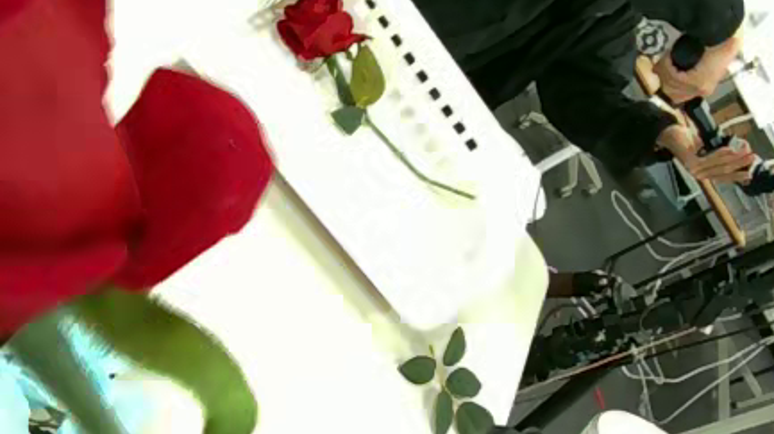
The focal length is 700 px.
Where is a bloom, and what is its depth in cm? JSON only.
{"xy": [313, 25], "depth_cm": 71.8}
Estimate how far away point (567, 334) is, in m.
0.988
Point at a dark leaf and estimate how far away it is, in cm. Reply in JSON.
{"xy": [419, 370], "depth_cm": 68.5}
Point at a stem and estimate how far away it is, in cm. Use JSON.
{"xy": [370, 125], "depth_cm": 80.4}
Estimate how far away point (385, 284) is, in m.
0.659
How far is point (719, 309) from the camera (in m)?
0.835
